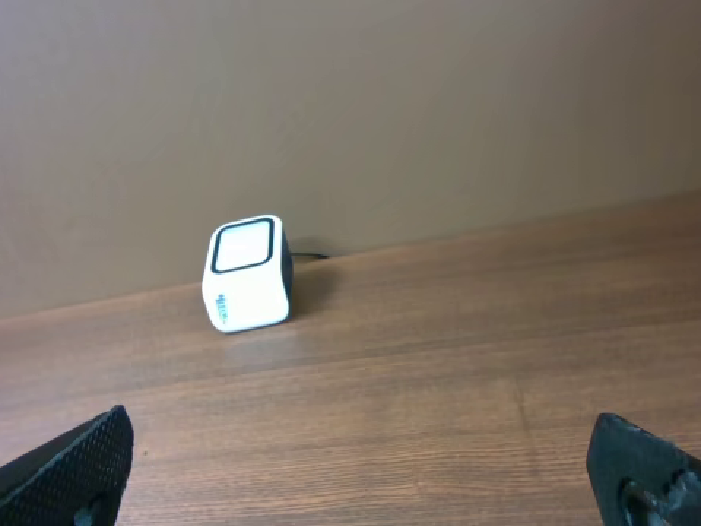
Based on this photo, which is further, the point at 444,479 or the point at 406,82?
the point at 406,82

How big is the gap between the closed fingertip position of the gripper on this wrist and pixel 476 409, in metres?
0.27

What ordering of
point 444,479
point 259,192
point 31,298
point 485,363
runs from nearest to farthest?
point 444,479
point 485,363
point 259,192
point 31,298

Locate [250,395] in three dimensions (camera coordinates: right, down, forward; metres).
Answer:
(-0.088, 0.116, 0.418)

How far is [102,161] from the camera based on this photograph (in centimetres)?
61.0

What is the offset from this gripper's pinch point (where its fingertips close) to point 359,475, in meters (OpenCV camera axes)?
(0.005, 0.107, 0.219)

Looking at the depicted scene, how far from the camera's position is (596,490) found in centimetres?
9.1

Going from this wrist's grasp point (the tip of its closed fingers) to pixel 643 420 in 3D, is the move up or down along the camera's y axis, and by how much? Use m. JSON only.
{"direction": "down", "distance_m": 0.067}

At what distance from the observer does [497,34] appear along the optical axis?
1.671 ft

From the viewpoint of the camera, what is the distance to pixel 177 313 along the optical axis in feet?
1.98

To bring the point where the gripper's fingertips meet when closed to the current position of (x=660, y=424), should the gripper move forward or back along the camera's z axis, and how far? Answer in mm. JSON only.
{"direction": "forward", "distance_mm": 198}

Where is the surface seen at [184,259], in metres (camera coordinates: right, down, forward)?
(-0.231, -0.005, 0.667)

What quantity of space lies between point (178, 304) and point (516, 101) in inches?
19.21

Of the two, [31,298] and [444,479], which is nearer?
[444,479]

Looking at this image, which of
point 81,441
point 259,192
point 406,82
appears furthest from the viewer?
point 259,192

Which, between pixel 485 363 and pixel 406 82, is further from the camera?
pixel 406 82

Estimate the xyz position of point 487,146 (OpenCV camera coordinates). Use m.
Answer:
(0.165, -0.140, 0.566)

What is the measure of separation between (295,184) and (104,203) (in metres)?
0.26

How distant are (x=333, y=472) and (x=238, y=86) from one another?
0.44 m

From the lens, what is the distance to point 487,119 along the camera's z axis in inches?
21.72

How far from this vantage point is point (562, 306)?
1.403 feet

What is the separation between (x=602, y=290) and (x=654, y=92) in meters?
0.26

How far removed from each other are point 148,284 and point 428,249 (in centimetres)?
40.5

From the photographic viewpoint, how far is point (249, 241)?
1.786 feet

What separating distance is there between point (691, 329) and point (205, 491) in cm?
38.5

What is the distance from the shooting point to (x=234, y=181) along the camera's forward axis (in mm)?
611

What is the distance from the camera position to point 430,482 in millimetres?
296
